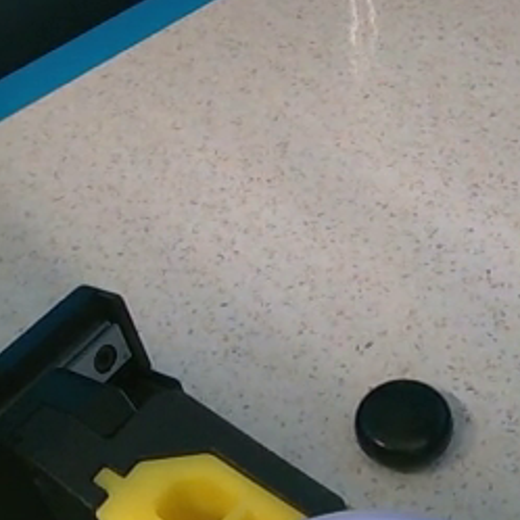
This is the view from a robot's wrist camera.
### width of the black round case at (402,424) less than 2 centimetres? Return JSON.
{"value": false}

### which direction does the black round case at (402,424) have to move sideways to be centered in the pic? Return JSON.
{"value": "left"}

